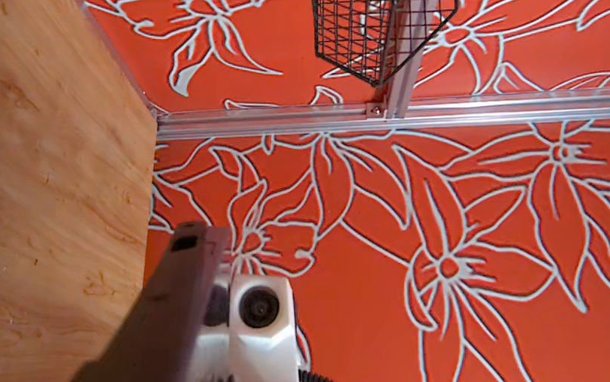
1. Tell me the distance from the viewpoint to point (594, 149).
Depth: 33 in.
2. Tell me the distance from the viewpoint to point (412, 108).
Depth: 34 in.
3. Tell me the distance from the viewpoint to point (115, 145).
Depth: 25 in.
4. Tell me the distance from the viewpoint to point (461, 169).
Depth: 33 in.
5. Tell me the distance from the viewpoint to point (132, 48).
Depth: 27 in.
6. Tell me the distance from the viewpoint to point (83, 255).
Depth: 21 in.
